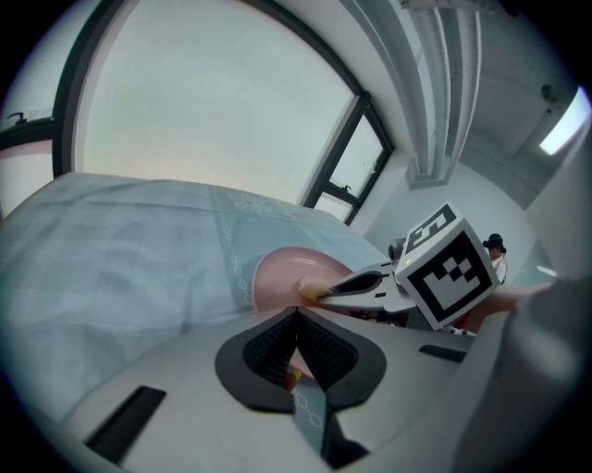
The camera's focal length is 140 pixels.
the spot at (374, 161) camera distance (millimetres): 1438
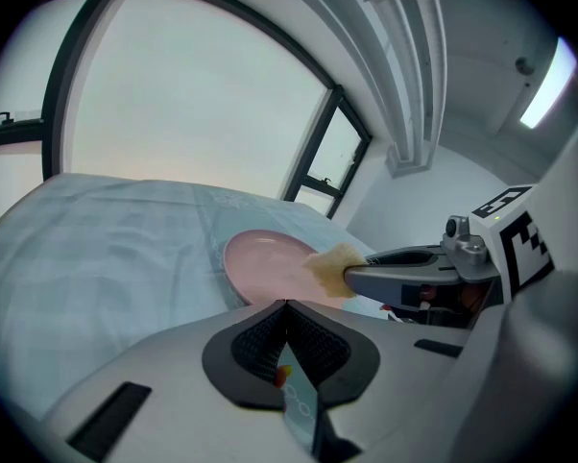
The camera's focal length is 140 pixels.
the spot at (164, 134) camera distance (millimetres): 547
